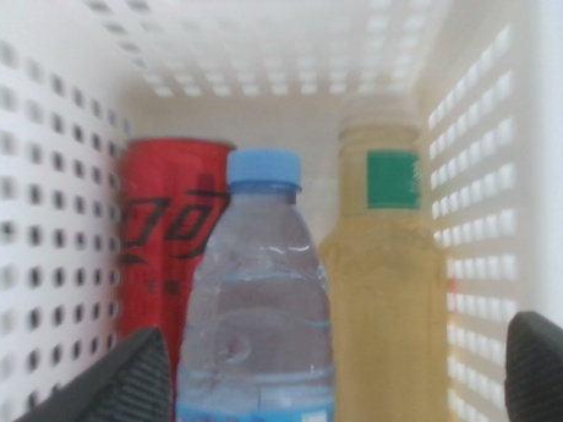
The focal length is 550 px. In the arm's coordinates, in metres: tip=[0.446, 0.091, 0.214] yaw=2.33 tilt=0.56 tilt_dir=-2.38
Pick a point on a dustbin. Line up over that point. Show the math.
Dustbin: at (43, 184)
Spot straight below the gripper: (342, 340)
Offset right in the image ~ -0.114 m
Offset up in the image ~ 0.066 m
Image right, in the arm's axes = (cos(yaw), sin(yaw)) = (cos(2.33), sin(2.33)) = (-0.688, 0.725)
Image up, in the arm's axes = (-sin(yaw), cos(yaw)) = (-0.725, -0.688)
Move = offset right * image right + offset up * image up = -0.114 * (-0.688, 0.725) + 0.066 * (-0.725, -0.688) = (0.031, -0.128) m
Target = tip + move = (0.446, 0.091) + (0.031, -0.128) = (0.477, -0.037) m
Distance to move = sqrt(0.031**2 + (-0.128)**2) = 0.132 m
Lined up already (within 0.02 m)? 0.132 >= 0.02, so no
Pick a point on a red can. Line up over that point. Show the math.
Red can: at (165, 256)
Spot straight below the gripper: (342, 340)
Offset right in the image ~ -0.080 m
Offset up in the image ~ 0.040 m
Image right, in the arm's axes = (cos(yaw), sin(yaw)) = (cos(2.33), sin(2.33)) = (-0.688, 0.725)
Image up, in the arm's axes = (-sin(yaw), cos(yaw)) = (-0.725, -0.688)
Move = offset right * image right + offset up * image up = -0.080 * (-0.688, 0.725) + 0.040 * (-0.725, -0.688) = (0.026, -0.086) m
Target = tip + move = (0.446, 0.091) + (0.026, -0.086) = (0.472, 0.005) m
Distance to move = sqrt(0.026**2 + (-0.086)**2) = 0.090 m
Lined up already (within 0.02 m)? 0.090 >= 0.02, so no
